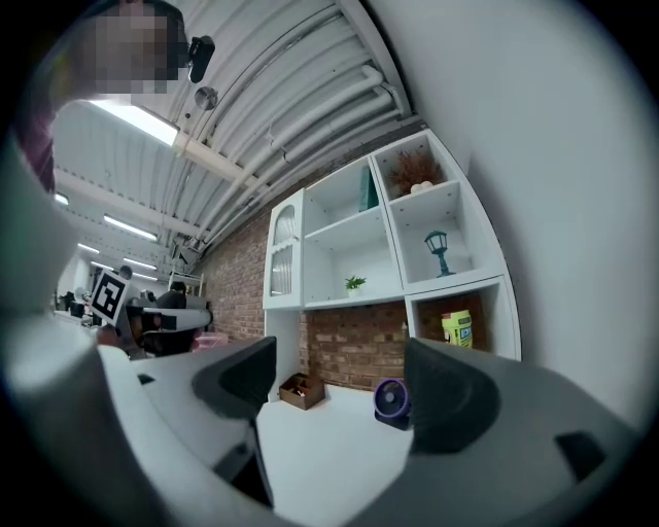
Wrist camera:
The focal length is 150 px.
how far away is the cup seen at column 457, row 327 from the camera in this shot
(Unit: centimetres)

33.2

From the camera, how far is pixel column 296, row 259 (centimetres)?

70.8

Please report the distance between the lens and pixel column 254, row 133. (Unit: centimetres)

126.6

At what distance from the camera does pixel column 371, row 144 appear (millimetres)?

1117

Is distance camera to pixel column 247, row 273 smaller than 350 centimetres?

Yes.

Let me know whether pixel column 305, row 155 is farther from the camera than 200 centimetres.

No.

